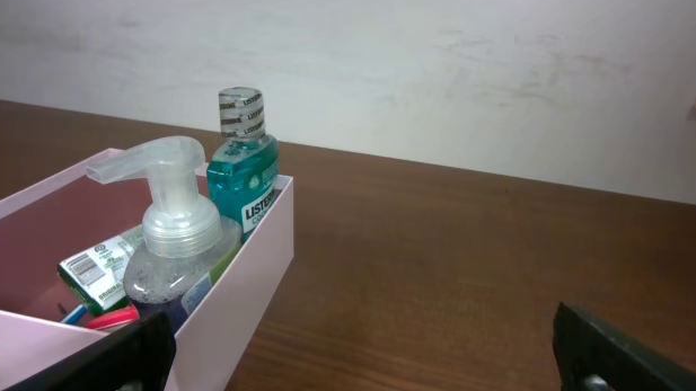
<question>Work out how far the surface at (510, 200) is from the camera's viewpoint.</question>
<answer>52.5 centimeters.</answer>
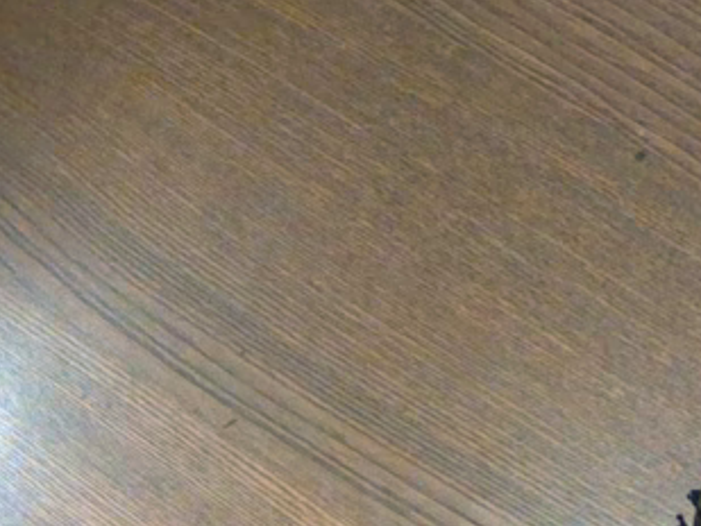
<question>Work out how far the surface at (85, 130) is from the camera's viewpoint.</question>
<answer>29.3 centimeters.</answer>
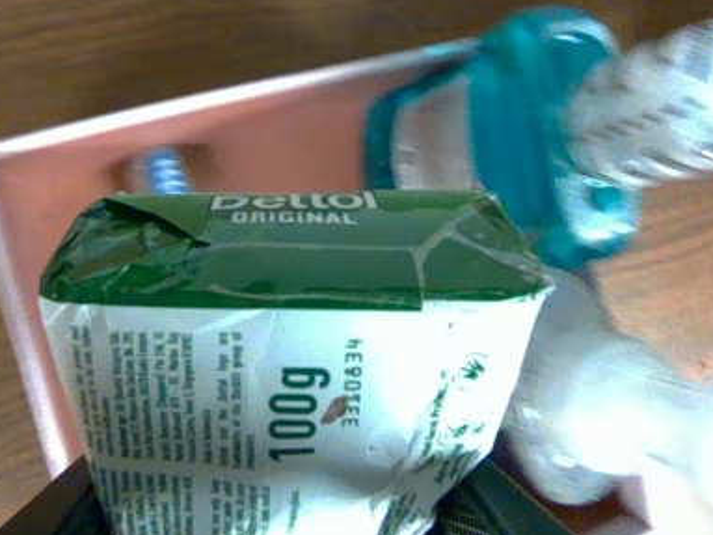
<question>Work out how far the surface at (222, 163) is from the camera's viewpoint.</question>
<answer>27.0 centimeters.</answer>
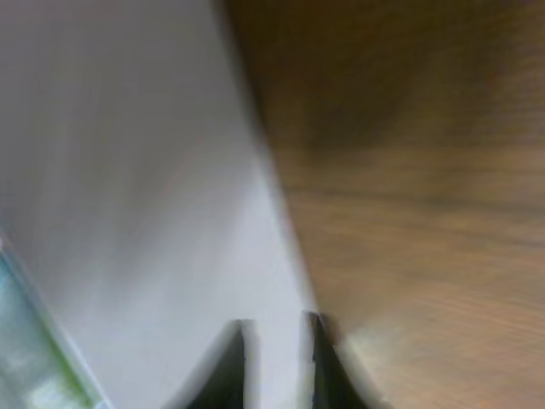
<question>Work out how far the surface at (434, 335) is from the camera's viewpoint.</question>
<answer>13.5 centimeters.</answer>
